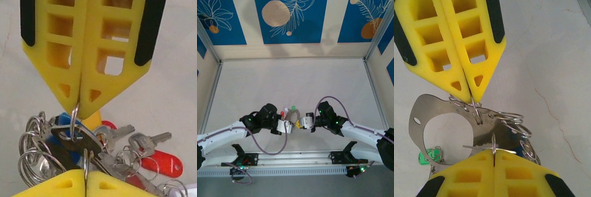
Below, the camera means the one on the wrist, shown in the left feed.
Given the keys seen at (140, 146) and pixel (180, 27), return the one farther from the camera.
pixel (180, 27)
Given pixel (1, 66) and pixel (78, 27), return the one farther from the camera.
pixel (1, 66)
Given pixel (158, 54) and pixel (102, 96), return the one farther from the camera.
pixel (158, 54)
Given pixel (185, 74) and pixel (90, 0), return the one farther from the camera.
pixel (185, 74)
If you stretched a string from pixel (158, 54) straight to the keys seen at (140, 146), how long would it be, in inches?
5.8 inches
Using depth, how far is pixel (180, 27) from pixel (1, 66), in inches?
11.4 inches
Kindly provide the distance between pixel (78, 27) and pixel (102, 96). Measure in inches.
1.1 inches
